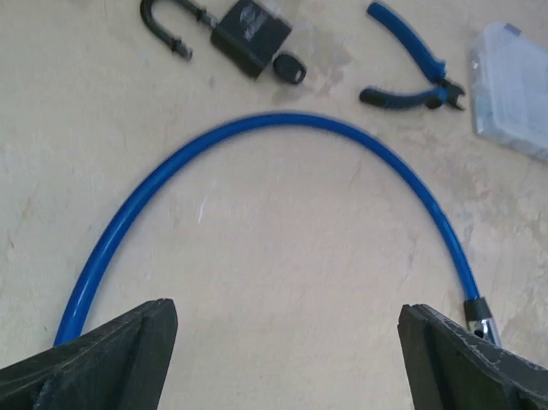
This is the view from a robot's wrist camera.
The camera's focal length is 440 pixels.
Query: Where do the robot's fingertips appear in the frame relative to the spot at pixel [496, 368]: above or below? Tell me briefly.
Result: In the frame, the robot's fingertips are above the spot at pixel [496, 368].
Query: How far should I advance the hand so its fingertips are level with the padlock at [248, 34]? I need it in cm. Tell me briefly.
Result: The approach depth from the fingertips to the padlock at [248, 34] is about 26.5 cm.
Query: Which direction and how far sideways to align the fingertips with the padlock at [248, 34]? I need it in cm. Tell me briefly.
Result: Measured left/right from the fingertips, the padlock at [248, 34] sits 4.1 cm to the left.
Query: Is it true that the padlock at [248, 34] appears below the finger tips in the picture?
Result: No.
